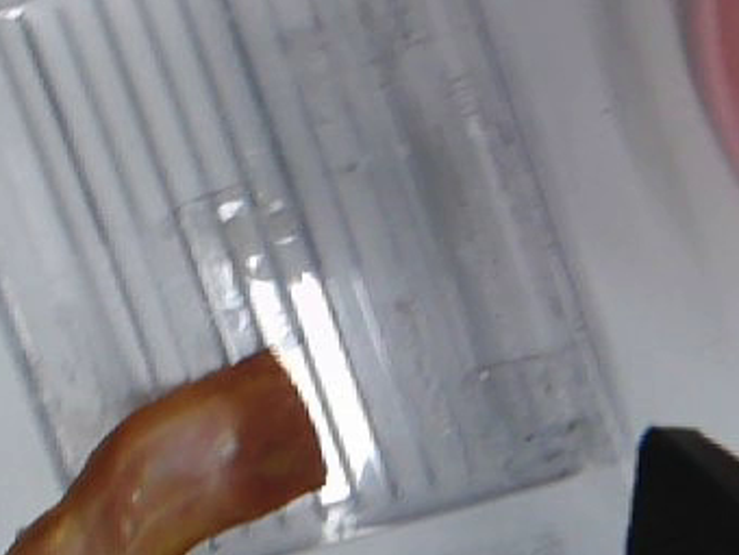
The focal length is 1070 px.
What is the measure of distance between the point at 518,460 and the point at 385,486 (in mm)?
38

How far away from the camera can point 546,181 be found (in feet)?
0.965

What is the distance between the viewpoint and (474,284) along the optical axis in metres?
0.297

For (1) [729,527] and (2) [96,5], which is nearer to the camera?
(1) [729,527]

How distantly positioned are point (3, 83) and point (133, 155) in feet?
0.135

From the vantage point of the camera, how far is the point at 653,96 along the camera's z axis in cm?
29.1

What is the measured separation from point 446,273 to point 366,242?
24 mm

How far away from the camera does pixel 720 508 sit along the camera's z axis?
102 millimetres

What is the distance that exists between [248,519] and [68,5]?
0.151 meters

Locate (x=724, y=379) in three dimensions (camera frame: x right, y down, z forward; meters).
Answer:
(0.096, 0.027, 0.301)

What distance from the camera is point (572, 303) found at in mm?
298

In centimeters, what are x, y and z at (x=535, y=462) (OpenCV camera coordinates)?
(4.6, 5.1, 30.5)

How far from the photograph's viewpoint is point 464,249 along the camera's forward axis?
0.296 metres

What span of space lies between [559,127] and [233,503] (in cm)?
13.7

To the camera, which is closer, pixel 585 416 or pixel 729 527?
pixel 729 527

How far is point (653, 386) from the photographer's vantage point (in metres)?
0.301

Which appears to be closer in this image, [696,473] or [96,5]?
[696,473]

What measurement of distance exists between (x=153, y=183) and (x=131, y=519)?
0.295ft

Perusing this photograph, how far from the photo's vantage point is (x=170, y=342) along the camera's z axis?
0.985ft

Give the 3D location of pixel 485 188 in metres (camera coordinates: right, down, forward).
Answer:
(0.031, -0.024, 0.293)

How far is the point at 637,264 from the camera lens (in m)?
0.297
